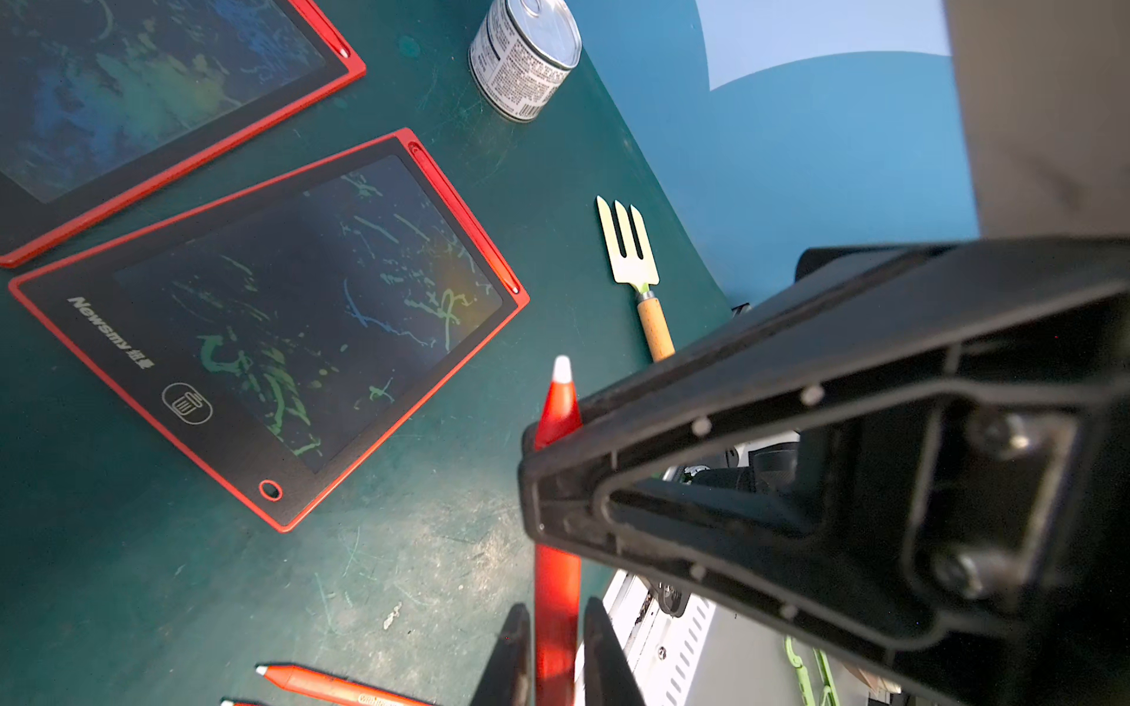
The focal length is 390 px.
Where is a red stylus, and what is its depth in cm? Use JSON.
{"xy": [558, 416], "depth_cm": 7.9}
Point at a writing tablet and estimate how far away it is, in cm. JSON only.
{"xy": [275, 330], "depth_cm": 21.0}
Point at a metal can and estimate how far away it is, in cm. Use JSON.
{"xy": [526, 56], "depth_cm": 29.4}
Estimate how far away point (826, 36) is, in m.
0.362
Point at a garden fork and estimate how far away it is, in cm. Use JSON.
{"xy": [630, 245], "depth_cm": 40.8}
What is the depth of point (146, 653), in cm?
16.2
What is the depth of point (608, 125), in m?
0.434
